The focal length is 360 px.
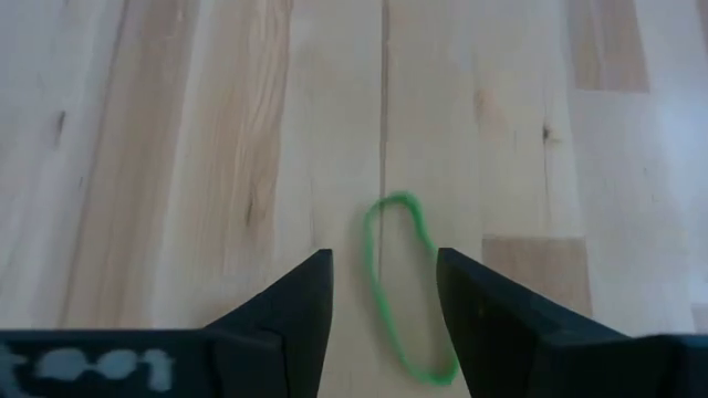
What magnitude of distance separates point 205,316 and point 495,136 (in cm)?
14.4

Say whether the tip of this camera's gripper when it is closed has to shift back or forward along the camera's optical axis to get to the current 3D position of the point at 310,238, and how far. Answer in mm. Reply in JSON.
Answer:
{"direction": "forward", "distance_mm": 37}

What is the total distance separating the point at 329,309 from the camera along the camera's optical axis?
9.3cm

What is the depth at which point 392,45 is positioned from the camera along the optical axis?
0.559 feet

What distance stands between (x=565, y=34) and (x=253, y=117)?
0.16m

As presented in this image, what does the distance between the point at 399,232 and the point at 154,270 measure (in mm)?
99

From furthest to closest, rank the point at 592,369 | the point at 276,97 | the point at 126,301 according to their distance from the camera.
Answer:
the point at 276,97 > the point at 126,301 > the point at 592,369

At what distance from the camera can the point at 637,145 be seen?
166 millimetres

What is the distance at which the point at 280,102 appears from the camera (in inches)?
6.30

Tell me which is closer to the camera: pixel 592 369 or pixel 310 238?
pixel 592 369

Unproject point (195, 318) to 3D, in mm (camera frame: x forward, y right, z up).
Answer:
(137, -62, -45)

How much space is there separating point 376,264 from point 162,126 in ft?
0.36

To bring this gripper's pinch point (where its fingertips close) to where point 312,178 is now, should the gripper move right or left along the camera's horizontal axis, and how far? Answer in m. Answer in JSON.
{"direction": "left", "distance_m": 0.029}

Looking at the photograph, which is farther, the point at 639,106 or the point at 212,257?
the point at 639,106

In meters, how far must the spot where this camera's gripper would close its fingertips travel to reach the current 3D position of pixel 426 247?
0.04

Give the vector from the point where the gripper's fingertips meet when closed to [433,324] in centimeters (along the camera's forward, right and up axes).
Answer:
(3.2, 2.0, -2.9)

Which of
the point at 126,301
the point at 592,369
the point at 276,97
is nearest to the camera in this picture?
the point at 592,369

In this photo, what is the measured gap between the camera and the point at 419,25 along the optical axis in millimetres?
174

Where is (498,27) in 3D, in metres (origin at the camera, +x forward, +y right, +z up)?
(0.177, 0.070, 0.087)

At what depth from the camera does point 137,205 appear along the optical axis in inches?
5.74

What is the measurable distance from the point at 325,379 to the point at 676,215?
0.17 metres

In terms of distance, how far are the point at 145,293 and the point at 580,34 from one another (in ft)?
0.76

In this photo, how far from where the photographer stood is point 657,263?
153 mm

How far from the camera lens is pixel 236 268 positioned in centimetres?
14.2

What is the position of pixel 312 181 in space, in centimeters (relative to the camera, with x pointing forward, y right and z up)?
(15.2, -1.9, 0.9)

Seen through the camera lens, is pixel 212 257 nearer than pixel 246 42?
Yes

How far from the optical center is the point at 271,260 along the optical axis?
144 millimetres
